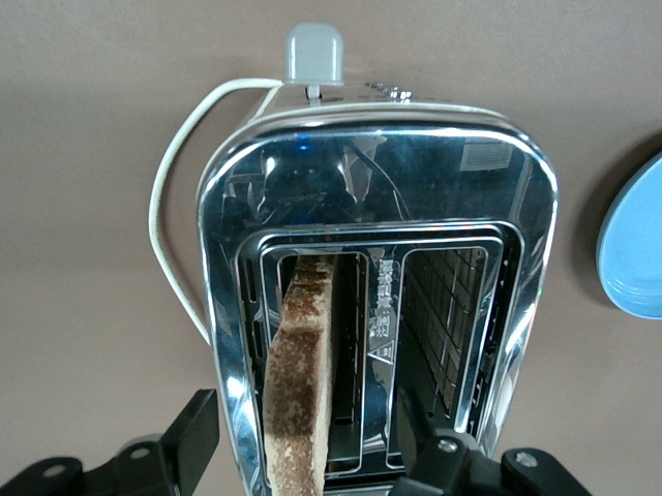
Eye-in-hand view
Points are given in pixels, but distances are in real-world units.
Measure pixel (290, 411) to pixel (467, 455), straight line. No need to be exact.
6 centimeters
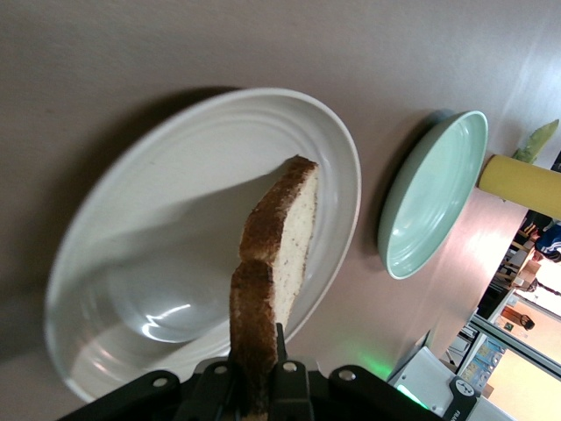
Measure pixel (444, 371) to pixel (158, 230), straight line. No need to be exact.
77 centimeters
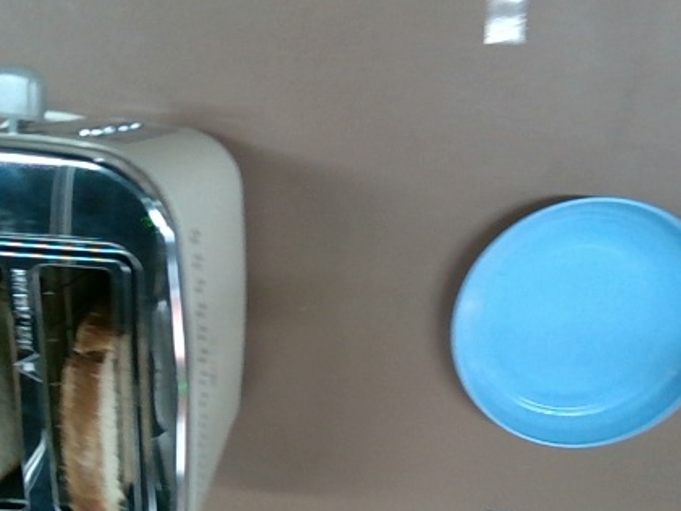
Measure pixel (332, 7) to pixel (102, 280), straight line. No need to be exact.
24 centimeters
